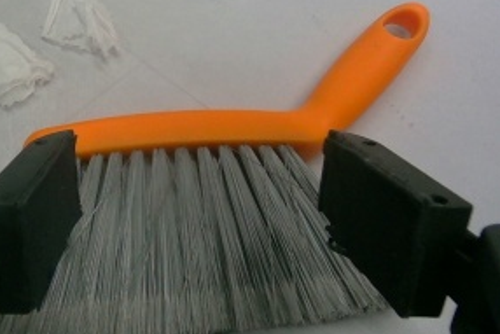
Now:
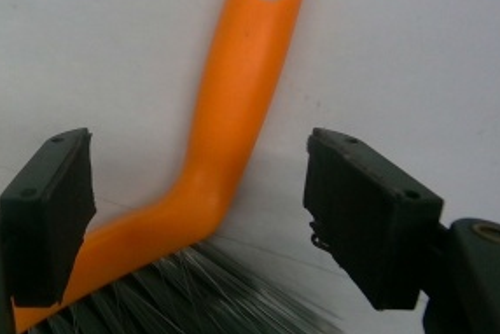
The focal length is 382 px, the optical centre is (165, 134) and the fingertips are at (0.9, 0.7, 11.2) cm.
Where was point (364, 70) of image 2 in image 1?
[451, 118]
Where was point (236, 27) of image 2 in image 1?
[368, 41]
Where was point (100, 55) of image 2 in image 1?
[258, 40]
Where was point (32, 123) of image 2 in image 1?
[191, 55]
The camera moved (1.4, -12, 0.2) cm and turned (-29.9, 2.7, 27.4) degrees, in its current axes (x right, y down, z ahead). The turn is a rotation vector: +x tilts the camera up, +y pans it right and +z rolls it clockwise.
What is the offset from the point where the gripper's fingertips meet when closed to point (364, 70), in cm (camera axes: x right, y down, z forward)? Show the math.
Match in image 1: (451, 118)
Lens distortion: small
Corrected for the turn = (451, 118) rotated by (29.9, -2.7, -27.4) degrees = (399, -271)
Disparity in y = -271 − 70 = -341 px
Pixels from centre = -271 − 134 = -405 px
Depth = (focal length × move down − pixels from centre × move ahead) ÷ disparity = (382 × (-12) − (-405) × 0.2) ÷ (-341) = (-4584 − (-81)) ÷ (-341) = -4503 ÷ (-341) = 13.2 cm
Right of the camera = (x − centre x) × depth ÷ focal length = (364 − 165) × 13.2 ÷ 382 = 6.9 cm
Down from the camera = (y − centre y) × depth ÷ focal length = (70 − 134) × 13.2 ÷ 382 = -2.2 cm
Offset = (right, down, depth) − fingertips = (6.9, -2.2, 13.2) − (0.9, 0.7, 11.2) = (6.0, -2.9, 2.0) cm
Between the fingers? no
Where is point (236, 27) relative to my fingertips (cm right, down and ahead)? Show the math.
Match in image 1: (368, 41)
Lens distortion: small
Corrected for the turn = (368, 41) rotated by (29.9, -2.7, -27.4) degrees = (276, -347)
Disparity in y = -347 − 27 = -374 px
Pixels from centre = -347 − 134 = -481 px
Depth = (focal length × move down − pixels from centre × move ahead) ÷ disparity = (382 × (-12) − (-481) × 0.2) ÷ (-374) = (-4584 − (-96.2)) ÷ (-374) = -4487.8 ÷ (-374) = 12.0 cm
Right of the camera = (x − centre x) × depth ÷ focal length = (236 − 165) × 12.0 ÷ 382 = 2.2 cm
Down from the camera = (y − centre y) × depth ÷ focal length = (27 − 134) × 12.0 ÷ 382 = -3.4 cm
Offset = (right, down, depth) − fingertips = (2.2, -3.4, 12.0) − (0.9, 0.7, 11.2) = (1.3, -4.1, 0.8) cm
Between the fingers? no
